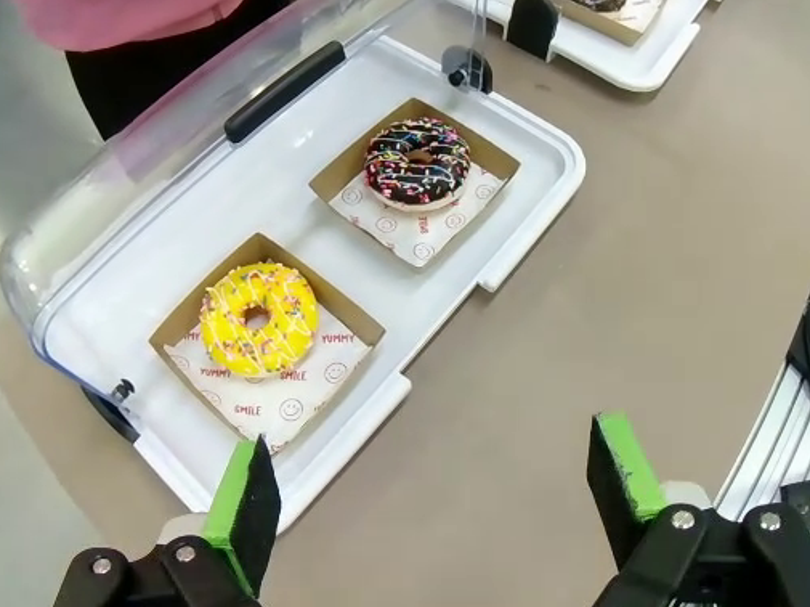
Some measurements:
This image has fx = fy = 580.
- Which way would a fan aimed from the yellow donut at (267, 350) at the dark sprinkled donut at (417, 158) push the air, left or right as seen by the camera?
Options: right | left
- right
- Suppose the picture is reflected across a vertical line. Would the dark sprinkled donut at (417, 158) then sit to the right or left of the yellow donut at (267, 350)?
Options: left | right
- left
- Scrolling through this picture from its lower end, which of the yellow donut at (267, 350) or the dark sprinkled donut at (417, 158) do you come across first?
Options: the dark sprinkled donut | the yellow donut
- the yellow donut
